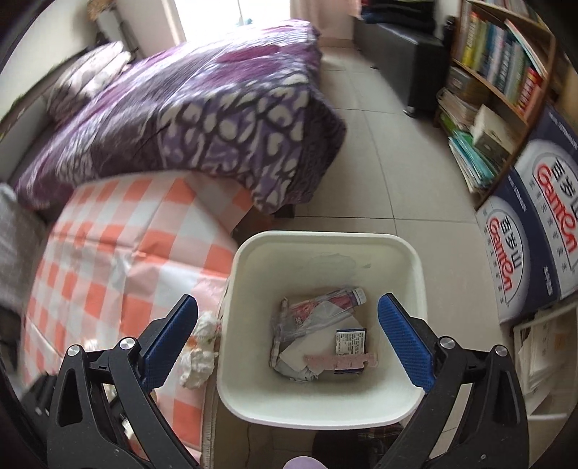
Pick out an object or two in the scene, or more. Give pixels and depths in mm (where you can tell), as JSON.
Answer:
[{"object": "pink strip", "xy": [340, 359], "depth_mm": 357}, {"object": "purple patterned blanket", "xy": [202, 119], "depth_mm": 325}, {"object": "white trash bin", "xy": [415, 274], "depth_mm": 228}, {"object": "bookshelf", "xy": [502, 71]}, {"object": "small box", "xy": [350, 341], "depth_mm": 360}, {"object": "plastic wrapper", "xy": [314, 313], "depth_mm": 410}]

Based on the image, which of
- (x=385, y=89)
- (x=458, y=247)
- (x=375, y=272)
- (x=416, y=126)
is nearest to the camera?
(x=375, y=272)

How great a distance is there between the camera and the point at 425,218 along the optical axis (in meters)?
0.553

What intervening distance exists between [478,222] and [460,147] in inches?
10.02

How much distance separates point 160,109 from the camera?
33.1cm

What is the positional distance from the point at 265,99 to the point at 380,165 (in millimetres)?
496

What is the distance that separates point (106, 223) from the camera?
1.012ft

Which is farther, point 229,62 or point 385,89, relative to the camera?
point 385,89

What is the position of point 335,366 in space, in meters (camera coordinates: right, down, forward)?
(0.086, 0.244, 0.357)

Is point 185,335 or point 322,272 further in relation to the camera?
point 322,272

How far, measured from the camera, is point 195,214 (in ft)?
1.052

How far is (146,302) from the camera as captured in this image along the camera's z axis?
0.784 feet

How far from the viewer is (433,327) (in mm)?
413

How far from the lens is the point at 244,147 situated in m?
0.332

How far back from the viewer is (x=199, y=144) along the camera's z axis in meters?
0.346

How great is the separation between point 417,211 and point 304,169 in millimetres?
393

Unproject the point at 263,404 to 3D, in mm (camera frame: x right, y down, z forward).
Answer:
(-30, 196, 202)

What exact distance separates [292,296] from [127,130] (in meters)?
0.507
